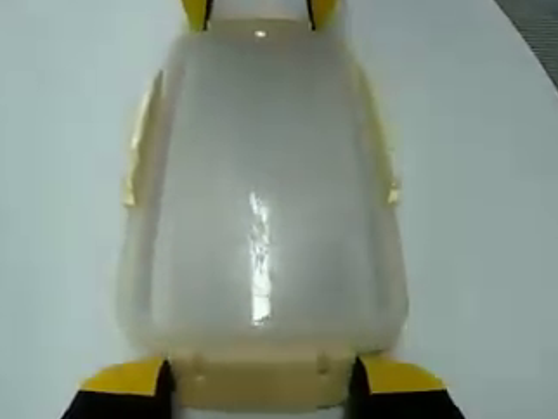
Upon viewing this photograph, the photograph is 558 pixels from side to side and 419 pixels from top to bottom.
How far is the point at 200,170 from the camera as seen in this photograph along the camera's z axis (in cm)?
15.4

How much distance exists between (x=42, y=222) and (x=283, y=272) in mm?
114

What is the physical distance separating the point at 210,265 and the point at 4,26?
0.993 feet

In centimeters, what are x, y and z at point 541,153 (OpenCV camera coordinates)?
(15.1, -3.0, 17.1)

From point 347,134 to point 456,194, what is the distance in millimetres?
59

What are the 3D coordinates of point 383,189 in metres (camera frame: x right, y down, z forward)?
(0.045, -0.008, 0.152)

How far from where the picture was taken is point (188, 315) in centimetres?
12.7

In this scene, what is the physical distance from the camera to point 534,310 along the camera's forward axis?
0.130m

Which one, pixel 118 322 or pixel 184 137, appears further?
pixel 184 137

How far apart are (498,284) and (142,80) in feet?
0.684

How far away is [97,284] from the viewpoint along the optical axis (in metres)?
0.136

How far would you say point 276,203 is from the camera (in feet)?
0.483

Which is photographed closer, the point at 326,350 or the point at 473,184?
the point at 326,350

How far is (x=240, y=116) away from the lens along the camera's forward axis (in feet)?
0.549

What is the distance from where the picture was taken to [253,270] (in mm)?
134

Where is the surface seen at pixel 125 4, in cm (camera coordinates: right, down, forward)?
(-11.8, -15.4, 23.1)

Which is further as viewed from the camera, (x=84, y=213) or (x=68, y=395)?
(x=84, y=213)

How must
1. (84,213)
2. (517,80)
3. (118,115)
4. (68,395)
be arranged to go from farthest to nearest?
(517,80)
(118,115)
(84,213)
(68,395)

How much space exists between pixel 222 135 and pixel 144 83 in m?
0.067

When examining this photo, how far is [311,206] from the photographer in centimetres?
14.7

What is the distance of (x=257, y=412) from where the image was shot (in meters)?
0.111

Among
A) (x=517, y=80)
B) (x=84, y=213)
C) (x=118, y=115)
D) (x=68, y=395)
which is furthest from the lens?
(x=517, y=80)
